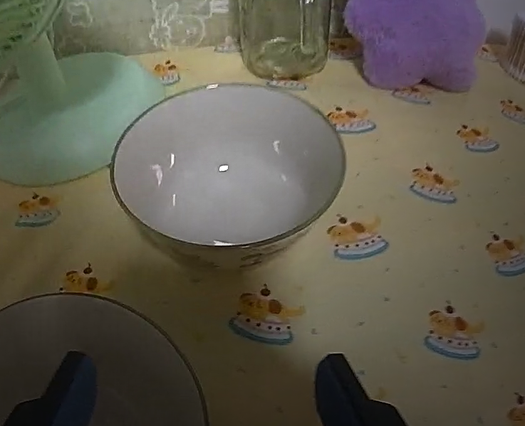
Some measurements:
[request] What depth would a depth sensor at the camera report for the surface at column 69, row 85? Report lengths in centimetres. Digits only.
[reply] 35.5
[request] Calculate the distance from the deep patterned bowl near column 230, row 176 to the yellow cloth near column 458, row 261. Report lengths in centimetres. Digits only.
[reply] 16.1
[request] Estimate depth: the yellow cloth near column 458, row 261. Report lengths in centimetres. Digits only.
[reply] 27.2
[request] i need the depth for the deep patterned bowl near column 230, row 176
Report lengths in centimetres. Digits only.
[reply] 27.9
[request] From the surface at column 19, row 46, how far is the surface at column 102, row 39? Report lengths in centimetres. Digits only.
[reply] 21.6
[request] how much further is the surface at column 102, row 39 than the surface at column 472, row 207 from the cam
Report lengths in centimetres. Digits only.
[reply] 11.4
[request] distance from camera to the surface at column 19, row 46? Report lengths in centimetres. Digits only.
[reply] 21.7
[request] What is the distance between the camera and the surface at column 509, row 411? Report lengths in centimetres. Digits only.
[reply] 20.8
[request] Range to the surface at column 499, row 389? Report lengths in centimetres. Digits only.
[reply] 21.6
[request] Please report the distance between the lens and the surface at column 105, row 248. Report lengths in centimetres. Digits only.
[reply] 27.5
